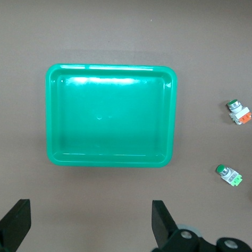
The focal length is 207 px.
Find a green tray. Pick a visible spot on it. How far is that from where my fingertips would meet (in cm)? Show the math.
Where the fingertips would meet: at (91, 204), depth: about 16.4 cm
Green tray: at (111, 115), depth: about 55.4 cm
Forward = object depth - fingertip depth = 55.4 - 16.4 = 39.0 cm
Right of the fingertips: about 2.8 cm
Down from the fingertips: about -9.4 cm
Straight-line distance = sqrt(forward^2 + right^2 + down^2) = sqrt(39.0^2 + 2.8^2 + (-9.4)^2) = 40.2 cm
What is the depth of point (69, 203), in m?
0.590
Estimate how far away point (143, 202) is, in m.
0.590
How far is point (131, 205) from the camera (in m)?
0.591
